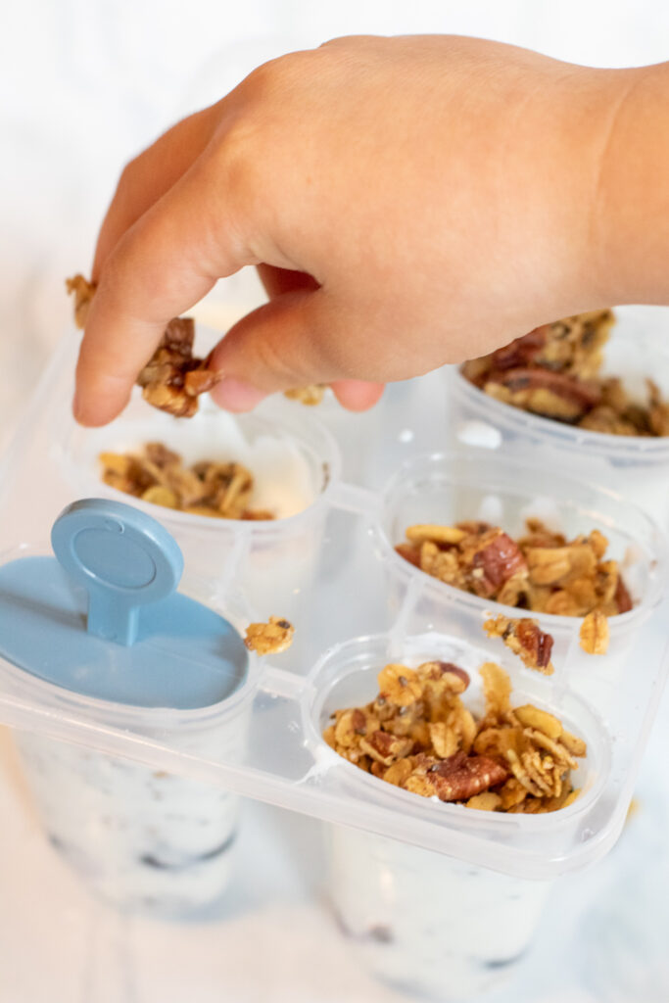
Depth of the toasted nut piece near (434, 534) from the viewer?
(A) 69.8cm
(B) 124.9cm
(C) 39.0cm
C

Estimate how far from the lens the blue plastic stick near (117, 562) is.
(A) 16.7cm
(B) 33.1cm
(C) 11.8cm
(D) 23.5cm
B

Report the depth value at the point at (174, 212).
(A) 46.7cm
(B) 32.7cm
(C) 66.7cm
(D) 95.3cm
B

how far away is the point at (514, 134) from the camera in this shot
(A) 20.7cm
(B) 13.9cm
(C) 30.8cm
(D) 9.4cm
C

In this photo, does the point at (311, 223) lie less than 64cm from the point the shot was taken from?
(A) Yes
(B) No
A

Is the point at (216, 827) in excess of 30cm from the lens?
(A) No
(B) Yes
B

